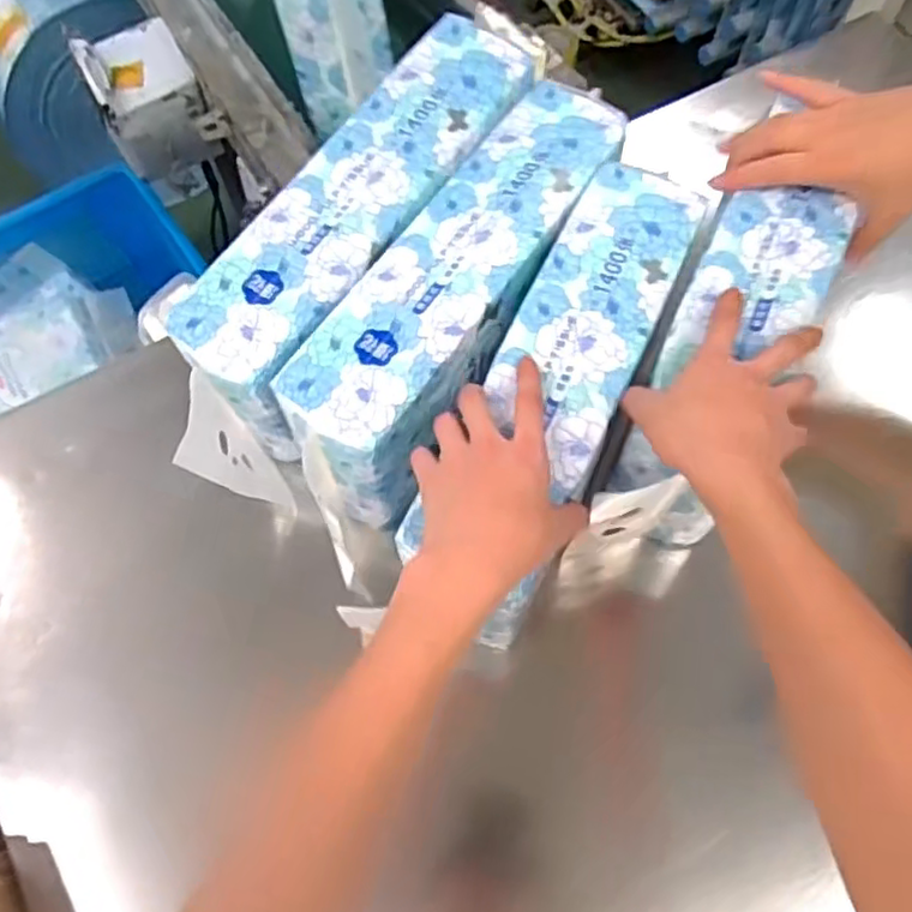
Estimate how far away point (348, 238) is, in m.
0.55
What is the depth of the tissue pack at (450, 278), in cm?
62.6
